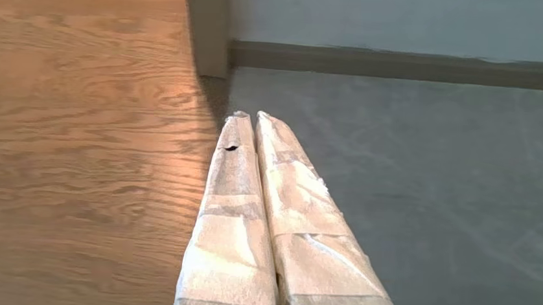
Q: Is the point at (441, 105) less than 40 centimetres out from the lens? (yes/no)
A: No
Q: Give the depth of the point at (518, 184) relative to the camera. No need to be exact. Say it as you would aloud.
A: Eighty-six centimetres
Q: Tell me the distance between the camera and the point at (439, 183). No need to be exact. Say it as you would aloud.
A: Eighty-four centimetres
Q: How far off is the point at (518, 184) from the point at (453, 212)? No need to be exact. Say it as you would aloud.
A: Fifteen centimetres
Q: What is the true 3D distance from the point at (403, 158) to the point at (439, 183)? No need to be exact. Say it as you would aloud.
A: Eight centimetres
Q: the depth at the point at (453, 212)? No need to be exact. Say it as you would aloud.
A: Eighty-one centimetres
Q: How far apart, point to point, are the point at (254, 54) and the point at (441, 105)? No need to be exact. Say it as you would aloud.
A: Forty centimetres
Q: Please tell me the depth of the point at (254, 54) as seen from the camera. No need to be exact. Say it as you would aloud.
A: Ninety-one centimetres
